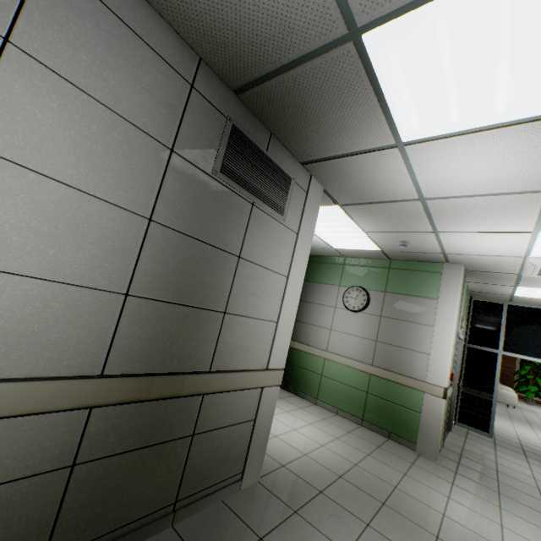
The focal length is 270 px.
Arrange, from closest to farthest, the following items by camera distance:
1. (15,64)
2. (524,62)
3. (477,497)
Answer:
1. (15,64)
2. (524,62)
3. (477,497)

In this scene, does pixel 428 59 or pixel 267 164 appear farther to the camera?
pixel 267 164

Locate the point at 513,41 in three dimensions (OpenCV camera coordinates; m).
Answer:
(1.20, -1.13, 1.34)

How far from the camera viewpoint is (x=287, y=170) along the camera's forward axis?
2.73 m

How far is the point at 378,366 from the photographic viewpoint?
5.23 metres

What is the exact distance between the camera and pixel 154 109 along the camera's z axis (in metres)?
1.67

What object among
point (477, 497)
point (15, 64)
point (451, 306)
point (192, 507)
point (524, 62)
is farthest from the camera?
point (451, 306)

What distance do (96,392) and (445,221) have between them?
3.87m

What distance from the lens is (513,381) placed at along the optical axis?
50.2 feet

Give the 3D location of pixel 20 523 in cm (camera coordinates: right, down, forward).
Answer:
(-125, 127, 136)

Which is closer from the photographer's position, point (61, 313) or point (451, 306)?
point (61, 313)

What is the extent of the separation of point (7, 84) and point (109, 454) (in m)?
2.00

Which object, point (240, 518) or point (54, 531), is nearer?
point (54, 531)

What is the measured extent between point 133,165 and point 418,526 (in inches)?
160

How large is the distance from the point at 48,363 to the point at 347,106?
2.46m

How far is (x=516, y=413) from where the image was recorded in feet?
34.9

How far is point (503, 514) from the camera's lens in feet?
10.7

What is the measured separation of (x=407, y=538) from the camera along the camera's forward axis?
2.48m

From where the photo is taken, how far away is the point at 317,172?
9.65 ft

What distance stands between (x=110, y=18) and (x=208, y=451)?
9.85 feet

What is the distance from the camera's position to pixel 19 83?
1.21m

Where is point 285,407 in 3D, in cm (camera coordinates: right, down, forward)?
(28, 260, 512)

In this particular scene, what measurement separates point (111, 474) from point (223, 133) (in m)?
2.44
